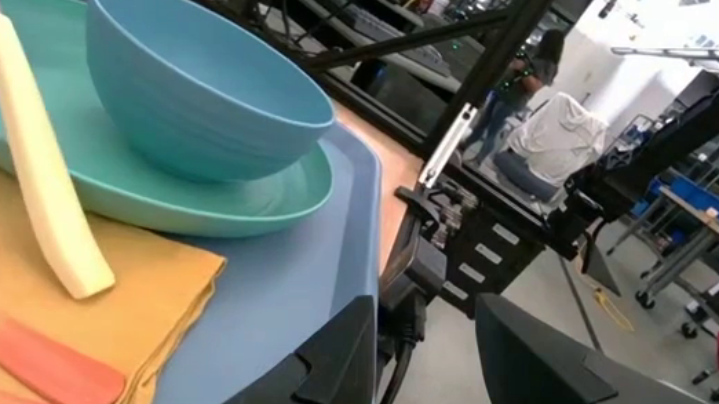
### Tell me the sideways distance I'd have to cover to line up with the yellow napkin at (123, 327). A rough figure will do.
left by 11 centimeters

### how far in front of the tool tip is the yellow napkin at (123, 327), along the approach
A rough figure will do.
around 5 centimeters

### Does the robot need to move its hand up or down, as its camera sees things, to point at the yellow napkin at (123, 327)?
down

